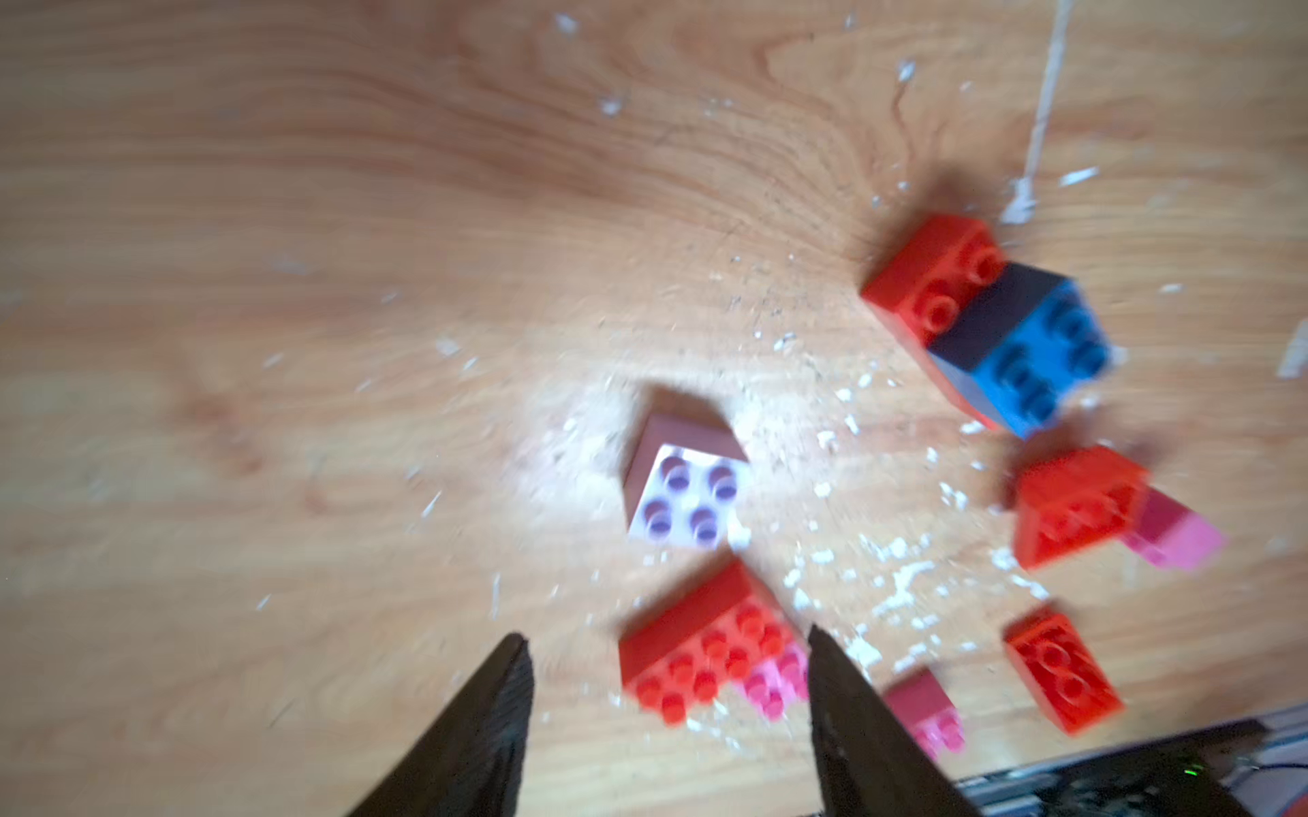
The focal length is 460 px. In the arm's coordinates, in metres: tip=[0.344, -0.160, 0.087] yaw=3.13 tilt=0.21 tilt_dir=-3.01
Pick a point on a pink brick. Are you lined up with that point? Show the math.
Pink brick: pixel (920, 702)
Where the gripper would land: (623, 484)
Error right in the image ≈ 0.149 m
Error up in the image ≈ -0.150 m
Image right, in the arm's axes = (cos(yaw), sin(yaw)) = (cos(3.13), sin(3.13)) = (-1.000, 0.012)
Image up, in the arm's axes = (-sin(yaw), cos(yaw)) = (-0.012, -1.000)
Move = error right × image right + error up × image up = 0.149 × (-1.000, 0.012) + (-0.150) × (-0.012, -1.000) = (-0.147, 0.152) m
Target = tip + move = (0.344, -0.160) + (-0.147, 0.152) = (0.197, -0.008) m
Distance to move = √((-0.147)² + 0.152²) = 0.211 m
Lined up (within 0.02 m)? 0.211 ≥ 0.02, so no
